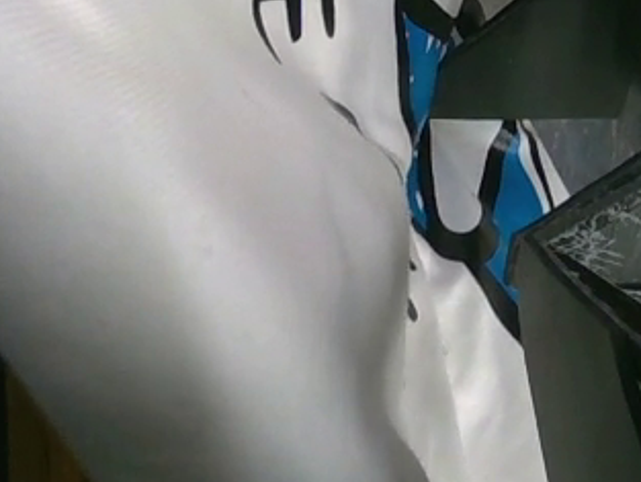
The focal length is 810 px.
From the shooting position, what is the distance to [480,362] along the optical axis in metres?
0.19

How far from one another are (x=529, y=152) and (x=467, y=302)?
7.1cm

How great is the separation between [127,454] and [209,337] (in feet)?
0.05

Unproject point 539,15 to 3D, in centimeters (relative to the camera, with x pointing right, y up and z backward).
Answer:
(6.0, 6.2, -21.3)

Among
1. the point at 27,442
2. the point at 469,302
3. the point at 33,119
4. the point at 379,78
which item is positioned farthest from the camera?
the point at 469,302

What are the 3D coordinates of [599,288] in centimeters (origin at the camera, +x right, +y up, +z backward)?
(4.0, -0.7, -11.6)

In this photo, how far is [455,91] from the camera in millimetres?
221

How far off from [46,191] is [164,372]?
0.074 ft

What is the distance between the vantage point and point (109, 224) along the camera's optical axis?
77mm

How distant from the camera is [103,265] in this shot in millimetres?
78

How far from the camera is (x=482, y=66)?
21.8 centimetres

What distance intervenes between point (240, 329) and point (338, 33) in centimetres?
7.8

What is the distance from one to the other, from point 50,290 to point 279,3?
0.07 metres

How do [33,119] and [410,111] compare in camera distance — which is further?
[410,111]

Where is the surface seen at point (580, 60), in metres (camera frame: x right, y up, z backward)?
(0.074, 0.051, -0.223)

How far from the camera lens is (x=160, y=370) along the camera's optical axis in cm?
8.3

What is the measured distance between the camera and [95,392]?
3.24 inches

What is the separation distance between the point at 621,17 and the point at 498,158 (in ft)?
0.17

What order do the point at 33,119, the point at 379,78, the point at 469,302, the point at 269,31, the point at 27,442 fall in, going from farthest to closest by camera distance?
the point at 469,302, the point at 379,78, the point at 269,31, the point at 27,442, the point at 33,119

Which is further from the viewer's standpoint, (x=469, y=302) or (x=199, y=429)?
(x=469, y=302)

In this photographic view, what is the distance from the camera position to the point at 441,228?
8.06 inches

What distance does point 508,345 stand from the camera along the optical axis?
20.1 centimetres
